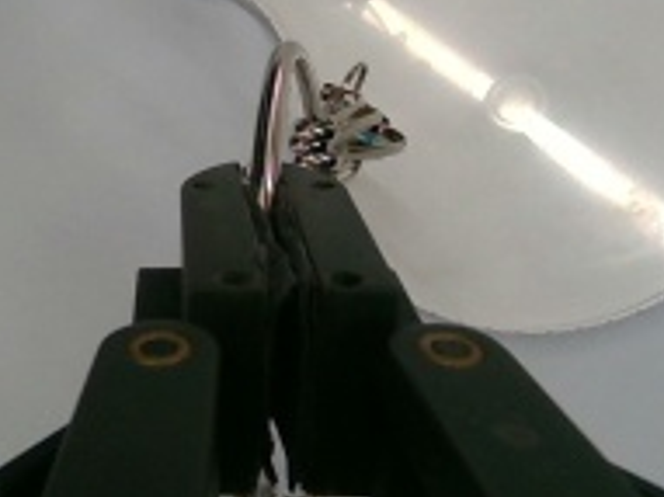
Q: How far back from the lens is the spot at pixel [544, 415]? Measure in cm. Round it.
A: 7 centimeters
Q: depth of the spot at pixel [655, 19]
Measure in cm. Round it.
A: 29 centimeters
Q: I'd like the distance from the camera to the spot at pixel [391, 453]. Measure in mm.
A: 81 millimeters
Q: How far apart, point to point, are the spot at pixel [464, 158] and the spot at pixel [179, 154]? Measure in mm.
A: 118 millimeters
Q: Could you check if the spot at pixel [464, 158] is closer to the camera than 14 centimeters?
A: no
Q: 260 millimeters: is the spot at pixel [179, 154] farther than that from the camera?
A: yes
